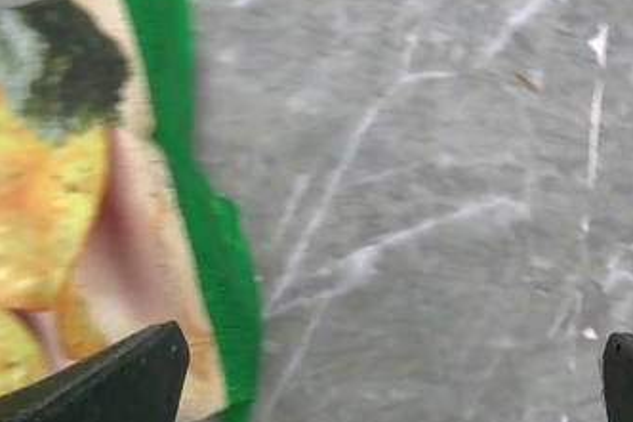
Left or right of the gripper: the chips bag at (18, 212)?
Left, I think.
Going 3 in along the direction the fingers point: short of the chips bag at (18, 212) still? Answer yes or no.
no
